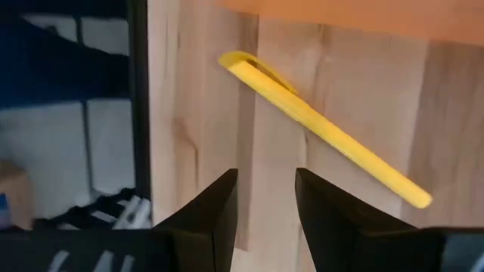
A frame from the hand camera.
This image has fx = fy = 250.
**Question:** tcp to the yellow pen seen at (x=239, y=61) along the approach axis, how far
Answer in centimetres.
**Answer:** 7

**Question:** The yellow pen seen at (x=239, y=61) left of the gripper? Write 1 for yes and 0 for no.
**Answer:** 1

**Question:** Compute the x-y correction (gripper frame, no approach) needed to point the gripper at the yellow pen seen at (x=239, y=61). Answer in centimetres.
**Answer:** 2 to the left; 5 up

